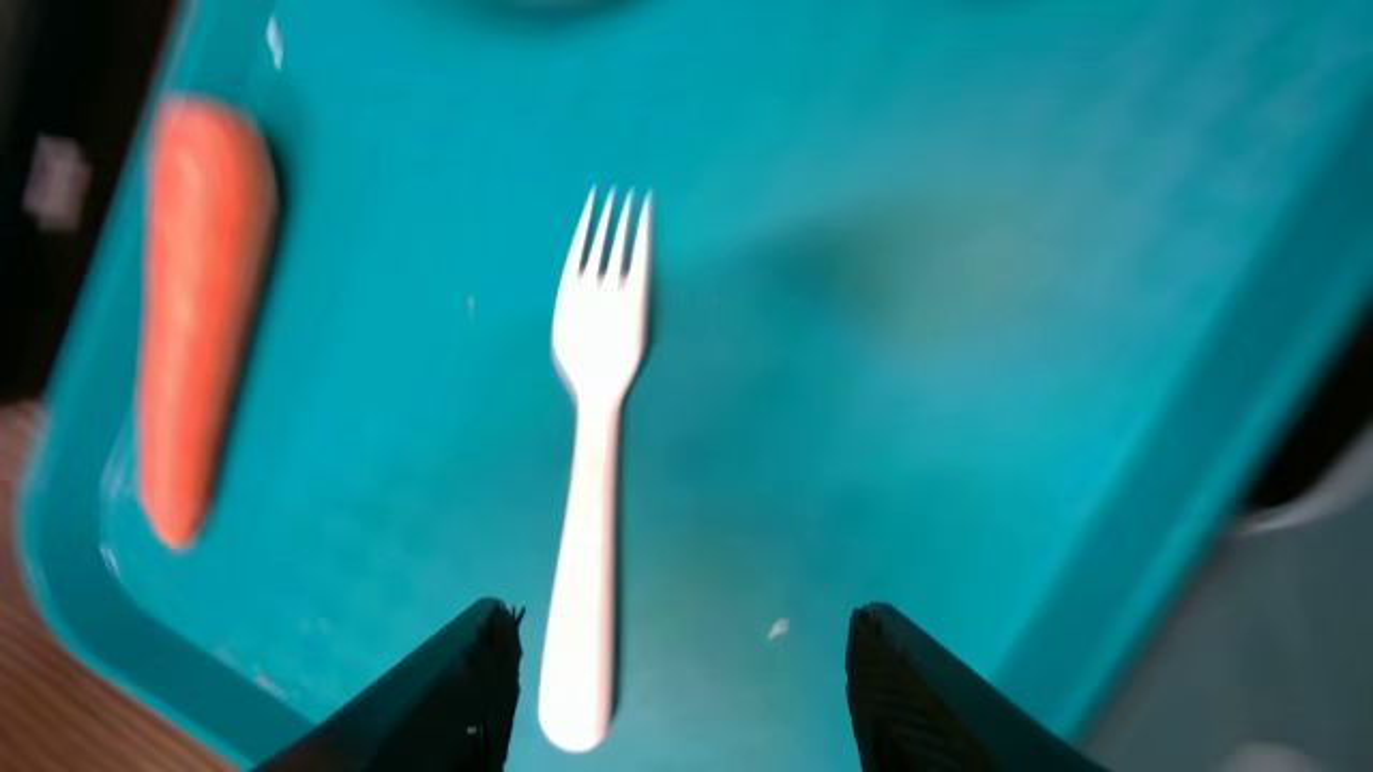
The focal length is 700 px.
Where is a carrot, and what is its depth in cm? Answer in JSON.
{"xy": [211, 196], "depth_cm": 18.8}
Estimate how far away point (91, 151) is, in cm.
21.7
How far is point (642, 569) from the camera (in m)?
0.196
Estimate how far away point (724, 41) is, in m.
0.181
